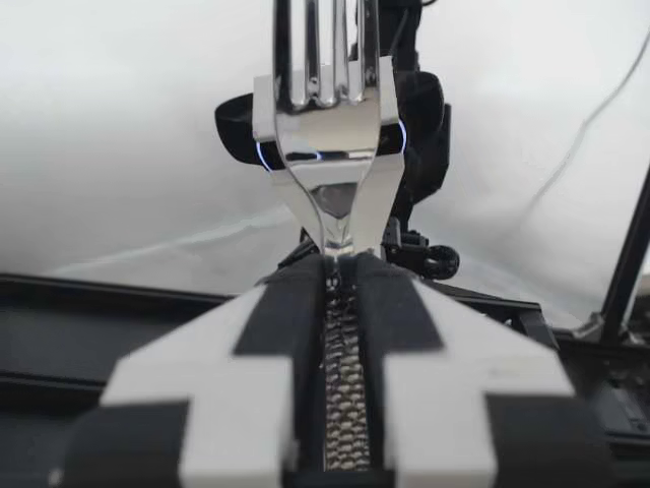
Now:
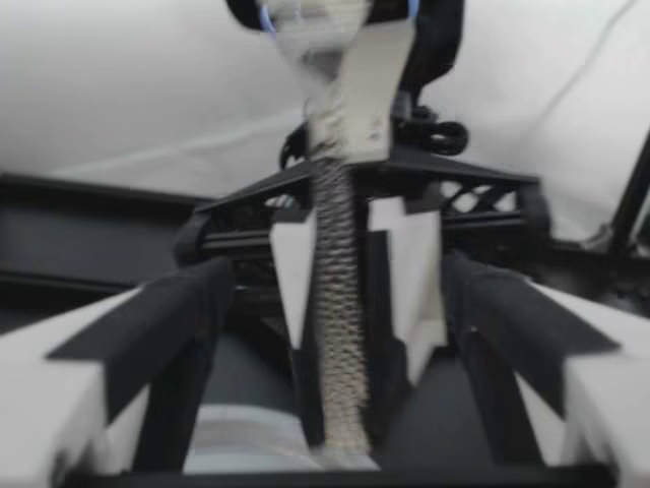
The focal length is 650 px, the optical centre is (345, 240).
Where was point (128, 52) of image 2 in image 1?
[128, 153]
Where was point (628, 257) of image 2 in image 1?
[620, 345]
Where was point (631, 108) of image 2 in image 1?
[612, 199]
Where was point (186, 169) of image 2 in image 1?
[182, 264]
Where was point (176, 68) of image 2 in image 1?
[174, 167]
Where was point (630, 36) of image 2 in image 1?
[607, 132]
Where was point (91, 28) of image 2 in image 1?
[94, 132]
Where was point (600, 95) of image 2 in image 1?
[582, 187]
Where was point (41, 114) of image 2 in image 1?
[41, 213]
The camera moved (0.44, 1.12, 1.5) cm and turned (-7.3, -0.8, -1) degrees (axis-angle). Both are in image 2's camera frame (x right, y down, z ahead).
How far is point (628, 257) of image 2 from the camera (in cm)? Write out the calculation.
Match in image 1: (620, 345)
Lens distortion: small
Corrected for the turn = (620, 345) rotated by (7.3, 0.8, 1) degrees = (626, 266)
Shift in y = 266 − 257 = 9 px, too small to triangulate
Depth by eye ≈ 69.9 cm
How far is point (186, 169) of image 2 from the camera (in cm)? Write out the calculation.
Match in image 1: (182, 264)
Lens distortion: small
Corrected for the turn = (182, 264) rotated by (7.3, 0.8, 1) degrees = (191, 178)
Shift in y = 178 − 169 = 9 px, too small to triangulate
Depth by eye ≈ 82.5 cm
